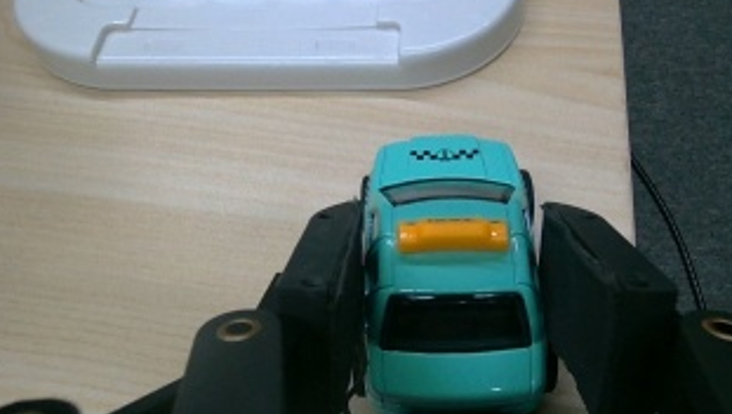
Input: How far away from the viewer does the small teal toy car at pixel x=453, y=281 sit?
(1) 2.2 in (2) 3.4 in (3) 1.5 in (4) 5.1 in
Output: (2) 3.4 in
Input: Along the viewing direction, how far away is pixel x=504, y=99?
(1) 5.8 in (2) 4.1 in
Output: (1) 5.8 in
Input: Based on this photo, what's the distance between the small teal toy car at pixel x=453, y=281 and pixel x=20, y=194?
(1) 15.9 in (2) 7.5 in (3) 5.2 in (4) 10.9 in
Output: (3) 5.2 in
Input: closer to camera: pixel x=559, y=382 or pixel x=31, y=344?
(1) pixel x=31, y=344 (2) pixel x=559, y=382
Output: (2) pixel x=559, y=382
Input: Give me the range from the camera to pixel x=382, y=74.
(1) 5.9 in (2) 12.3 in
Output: (1) 5.9 in
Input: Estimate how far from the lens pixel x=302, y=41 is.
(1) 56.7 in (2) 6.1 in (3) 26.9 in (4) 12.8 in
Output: (2) 6.1 in
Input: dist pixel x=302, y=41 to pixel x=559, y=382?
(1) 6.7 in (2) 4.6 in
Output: (2) 4.6 in
